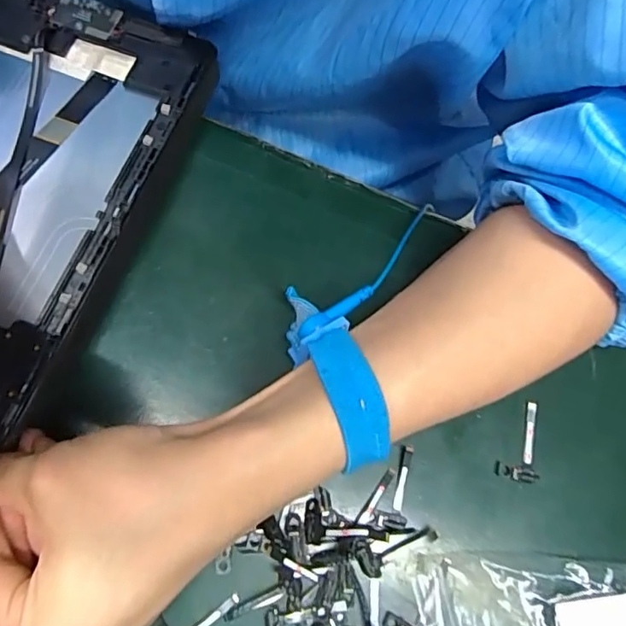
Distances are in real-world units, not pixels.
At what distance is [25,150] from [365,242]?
182 mm

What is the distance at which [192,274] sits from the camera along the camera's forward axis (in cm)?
27.7

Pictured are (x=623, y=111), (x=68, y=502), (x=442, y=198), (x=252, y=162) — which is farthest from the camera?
(x=442, y=198)

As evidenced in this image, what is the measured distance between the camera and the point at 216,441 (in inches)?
7.46

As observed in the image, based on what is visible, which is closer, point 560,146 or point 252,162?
point 560,146

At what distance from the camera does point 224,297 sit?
27.5cm

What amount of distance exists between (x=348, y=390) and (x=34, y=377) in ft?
0.459

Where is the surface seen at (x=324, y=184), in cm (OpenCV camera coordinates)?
(0.5, -7.3, 29.7)

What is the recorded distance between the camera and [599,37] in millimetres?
178

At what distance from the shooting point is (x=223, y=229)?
0.938 ft

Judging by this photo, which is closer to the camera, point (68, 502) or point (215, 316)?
point (68, 502)

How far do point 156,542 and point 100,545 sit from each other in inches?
0.73

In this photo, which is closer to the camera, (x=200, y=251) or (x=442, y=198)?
(x=200, y=251)

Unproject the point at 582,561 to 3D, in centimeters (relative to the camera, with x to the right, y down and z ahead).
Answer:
(11.5, 10.5, 25.2)

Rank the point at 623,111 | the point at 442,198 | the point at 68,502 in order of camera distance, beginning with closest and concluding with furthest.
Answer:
the point at 68,502 < the point at 623,111 < the point at 442,198

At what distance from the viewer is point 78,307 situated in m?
0.245

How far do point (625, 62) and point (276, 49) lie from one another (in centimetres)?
16.7

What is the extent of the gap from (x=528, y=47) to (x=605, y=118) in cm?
4.0

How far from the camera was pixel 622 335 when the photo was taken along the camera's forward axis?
0.240 meters

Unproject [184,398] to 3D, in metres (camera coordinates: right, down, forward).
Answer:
(-0.063, 0.040, 0.261)

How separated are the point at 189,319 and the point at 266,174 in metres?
0.092

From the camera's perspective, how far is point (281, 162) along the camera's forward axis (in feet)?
0.979

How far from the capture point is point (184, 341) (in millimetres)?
267
